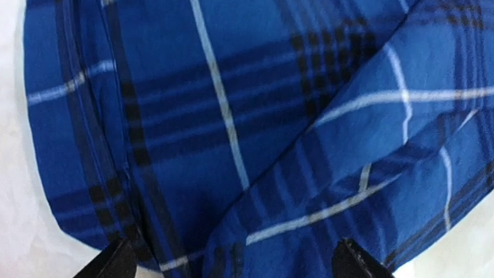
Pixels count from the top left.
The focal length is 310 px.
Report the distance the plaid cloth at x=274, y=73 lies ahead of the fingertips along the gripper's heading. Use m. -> Approx. 0.065 meters
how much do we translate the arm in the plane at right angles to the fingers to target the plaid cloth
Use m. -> 0.018 meters to the right, then 0.040 meters up
